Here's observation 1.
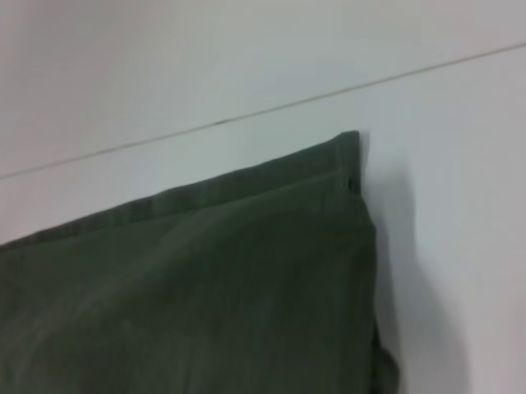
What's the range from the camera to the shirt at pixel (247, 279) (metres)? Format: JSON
{"answer_m": 0.346}
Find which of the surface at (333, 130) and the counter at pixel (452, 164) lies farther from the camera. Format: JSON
{"answer": "surface at (333, 130)"}
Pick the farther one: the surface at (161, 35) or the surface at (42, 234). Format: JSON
{"answer": "surface at (161, 35)"}
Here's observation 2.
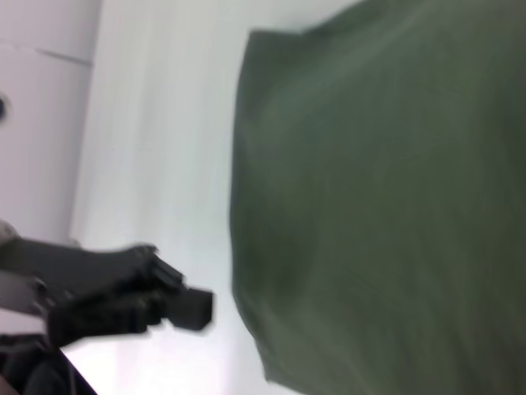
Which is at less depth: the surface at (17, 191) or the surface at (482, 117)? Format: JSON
{"answer": "surface at (482, 117)"}
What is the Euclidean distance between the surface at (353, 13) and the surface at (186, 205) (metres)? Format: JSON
{"answer_m": 0.247}
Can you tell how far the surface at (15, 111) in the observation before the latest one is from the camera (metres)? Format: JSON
{"answer_m": 0.682}
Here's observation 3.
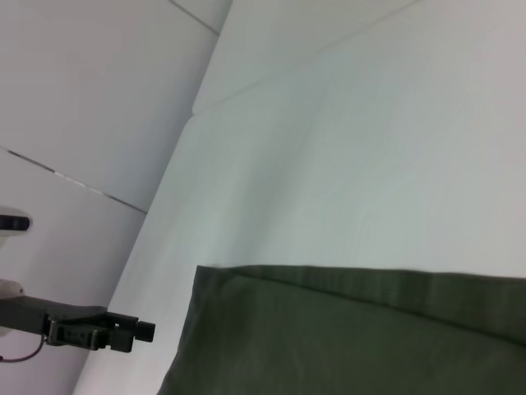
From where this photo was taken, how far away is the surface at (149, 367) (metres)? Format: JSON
{"answer_m": 0.645}
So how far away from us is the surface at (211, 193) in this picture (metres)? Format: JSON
{"answer_m": 0.727}
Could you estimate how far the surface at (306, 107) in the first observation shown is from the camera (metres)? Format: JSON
{"answer_m": 0.418}
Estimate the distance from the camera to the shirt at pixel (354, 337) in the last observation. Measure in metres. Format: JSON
{"answer_m": 0.364}
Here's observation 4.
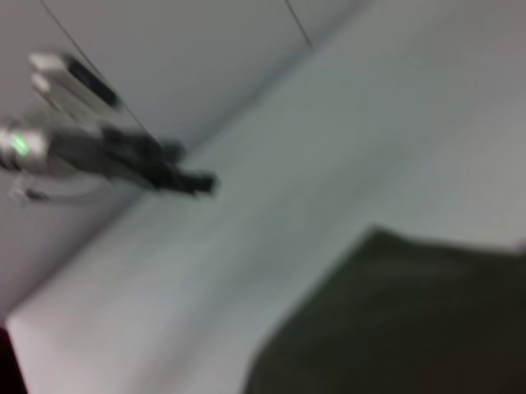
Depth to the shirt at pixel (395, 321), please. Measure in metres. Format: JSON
{"answer_m": 0.373}
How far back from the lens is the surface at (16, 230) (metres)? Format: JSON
{"answer_m": 0.890}
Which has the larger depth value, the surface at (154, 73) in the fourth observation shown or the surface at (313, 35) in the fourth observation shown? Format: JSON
{"answer": "surface at (313, 35) in the fourth observation shown"}
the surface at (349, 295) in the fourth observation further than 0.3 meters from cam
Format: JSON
{"answer": true}
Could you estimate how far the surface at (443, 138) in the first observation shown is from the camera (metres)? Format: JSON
{"answer_m": 0.339}
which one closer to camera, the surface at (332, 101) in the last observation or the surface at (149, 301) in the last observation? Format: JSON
{"answer": "surface at (149, 301) in the last observation"}
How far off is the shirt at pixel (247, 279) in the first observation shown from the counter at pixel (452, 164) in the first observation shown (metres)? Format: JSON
{"answer_m": 0.157}
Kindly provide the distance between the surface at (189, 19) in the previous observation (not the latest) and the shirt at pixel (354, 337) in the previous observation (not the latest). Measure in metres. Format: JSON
{"answer_m": 0.866}
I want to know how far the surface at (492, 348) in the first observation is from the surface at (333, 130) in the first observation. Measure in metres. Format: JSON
{"answer_m": 0.195}
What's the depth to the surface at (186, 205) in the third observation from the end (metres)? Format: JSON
{"answer_m": 0.519}
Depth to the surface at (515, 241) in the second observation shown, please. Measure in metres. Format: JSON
{"answer_m": 0.229}
